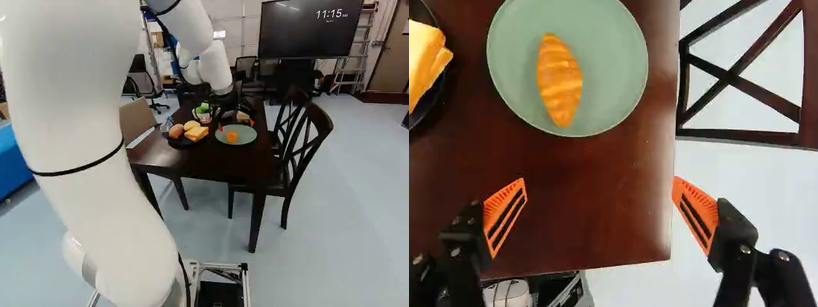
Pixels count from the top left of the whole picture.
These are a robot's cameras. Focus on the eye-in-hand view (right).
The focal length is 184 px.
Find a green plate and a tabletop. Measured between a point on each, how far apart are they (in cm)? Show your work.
Green plate: at (611, 98), depth ≈ 31.6 cm
Tabletop: at (584, 231), depth ≈ 30.9 cm
Difference in the image plane ≈ 22.9 cm
Depth difference = 31.6 - 30.9 = 0.7 cm
Straight-line distance = sqrt(difference in the image plane^2 + depth difference^2) = sqrt(22.9^2 + 0.7^2) = 22.9 cm
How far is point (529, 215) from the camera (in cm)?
28.9
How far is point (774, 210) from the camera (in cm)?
129.2
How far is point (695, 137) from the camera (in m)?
0.53
